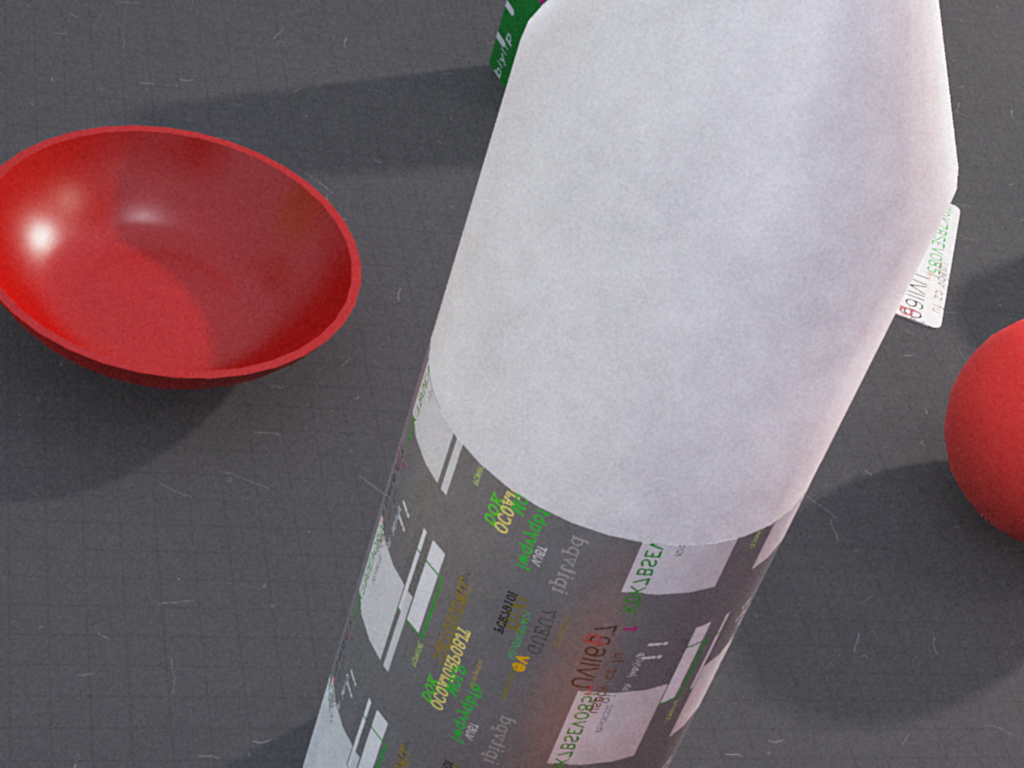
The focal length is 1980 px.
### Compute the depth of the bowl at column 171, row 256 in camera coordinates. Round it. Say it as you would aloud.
twenty-six inches

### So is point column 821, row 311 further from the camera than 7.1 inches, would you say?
yes

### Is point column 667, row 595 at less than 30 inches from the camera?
yes

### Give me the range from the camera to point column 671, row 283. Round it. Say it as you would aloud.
fourteen inches

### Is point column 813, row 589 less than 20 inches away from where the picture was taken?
no

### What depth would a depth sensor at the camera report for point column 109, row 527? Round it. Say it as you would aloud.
twenty-three inches

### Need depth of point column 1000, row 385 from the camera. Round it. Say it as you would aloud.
twenty-five inches

